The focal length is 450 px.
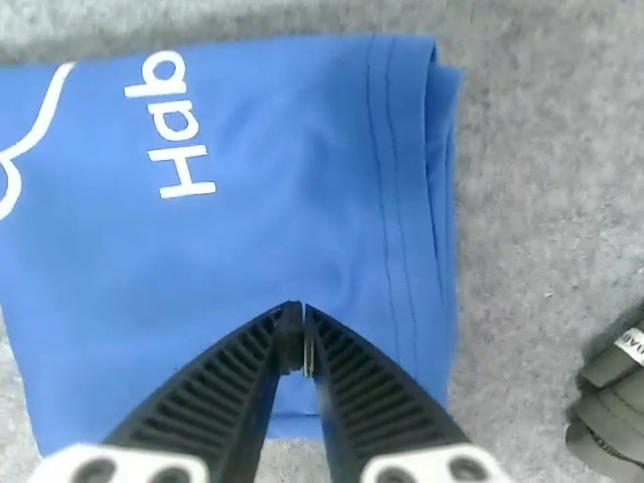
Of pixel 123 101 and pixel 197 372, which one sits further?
pixel 123 101

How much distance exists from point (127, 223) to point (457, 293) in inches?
5.13

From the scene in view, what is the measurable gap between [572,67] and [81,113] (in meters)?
0.172

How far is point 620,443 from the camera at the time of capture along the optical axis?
0.577ft

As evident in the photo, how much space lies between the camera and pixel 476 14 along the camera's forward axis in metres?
0.156

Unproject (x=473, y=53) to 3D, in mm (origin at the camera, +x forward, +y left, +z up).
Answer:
(160, -50, 66)

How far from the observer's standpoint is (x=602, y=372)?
0.185 meters

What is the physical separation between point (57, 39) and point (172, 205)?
0.073 metres

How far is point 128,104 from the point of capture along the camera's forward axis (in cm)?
15.7

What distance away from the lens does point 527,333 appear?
7.44 inches

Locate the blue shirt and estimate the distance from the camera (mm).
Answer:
[231, 231], 170 mm

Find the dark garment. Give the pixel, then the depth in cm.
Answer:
[609, 397], 18.0 cm

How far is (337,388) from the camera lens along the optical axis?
9.7 cm

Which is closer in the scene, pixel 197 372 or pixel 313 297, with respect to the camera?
pixel 197 372

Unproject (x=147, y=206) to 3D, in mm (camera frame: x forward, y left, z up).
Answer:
(167, 67, 13)

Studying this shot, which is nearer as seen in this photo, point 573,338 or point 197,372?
point 197,372

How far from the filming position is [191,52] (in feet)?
0.501

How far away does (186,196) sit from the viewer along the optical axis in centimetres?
16.6

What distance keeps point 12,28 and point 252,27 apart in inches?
3.49
